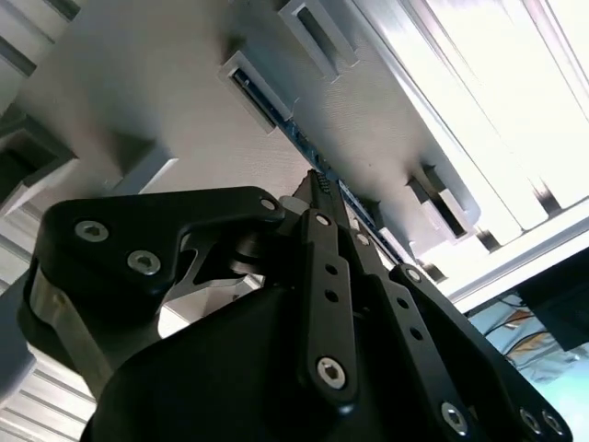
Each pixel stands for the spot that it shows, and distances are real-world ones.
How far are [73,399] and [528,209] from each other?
16.08 inches

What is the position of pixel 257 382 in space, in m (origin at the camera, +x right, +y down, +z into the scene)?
(-0.007, 0.030, 0.066)

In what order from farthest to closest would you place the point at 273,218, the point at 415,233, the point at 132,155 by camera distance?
the point at 415,233
the point at 132,155
the point at 273,218

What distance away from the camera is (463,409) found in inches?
2.76

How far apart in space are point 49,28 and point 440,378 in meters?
0.218

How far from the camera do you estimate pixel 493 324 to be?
3.837 ft

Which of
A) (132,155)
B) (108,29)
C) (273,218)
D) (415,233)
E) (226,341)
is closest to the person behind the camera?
(226,341)

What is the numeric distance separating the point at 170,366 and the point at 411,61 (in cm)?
17.0

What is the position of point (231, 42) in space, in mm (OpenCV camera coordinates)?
(-29, -82, 169)

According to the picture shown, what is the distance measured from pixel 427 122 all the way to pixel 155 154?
0.144 metres

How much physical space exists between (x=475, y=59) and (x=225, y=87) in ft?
0.398

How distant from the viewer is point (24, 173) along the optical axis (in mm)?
189

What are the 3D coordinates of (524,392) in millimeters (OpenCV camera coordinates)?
(55, 41, 85)

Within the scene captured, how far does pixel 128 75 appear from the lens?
7.02 inches

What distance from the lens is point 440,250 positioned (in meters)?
0.233

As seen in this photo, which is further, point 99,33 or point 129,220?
point 99,33

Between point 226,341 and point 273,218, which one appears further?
point 273,218

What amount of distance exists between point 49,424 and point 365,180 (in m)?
0.402

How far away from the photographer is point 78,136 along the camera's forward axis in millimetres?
196

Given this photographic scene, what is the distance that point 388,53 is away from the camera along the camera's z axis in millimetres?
172

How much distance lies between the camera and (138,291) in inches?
2.80

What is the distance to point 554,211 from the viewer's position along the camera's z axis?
0.712 feet

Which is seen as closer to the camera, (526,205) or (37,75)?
(37,75)
